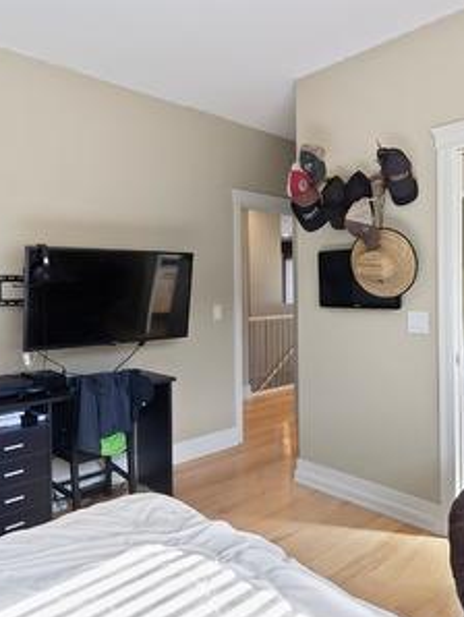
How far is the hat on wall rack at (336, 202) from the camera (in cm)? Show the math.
Edges: (332, 176), (338, 229)
True size ≈ 34.0 cm
Apparent size = √((338 − 332)² + (229 − 176)²) = 53 px
Focal length ≈ 510 px
Depth = focal length × true size / apparent size = 510 × 34.0 / 53 = 327.2 cm
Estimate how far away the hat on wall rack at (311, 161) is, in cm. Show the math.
Edges: (313, 145), (313, 181)
True size ≈ 22.6 cm
Apparent size = 181 − 145 = 36 px
Depth = focal length × true size / apparent size = 510 × 22.6 / 36 = 320.2 cm
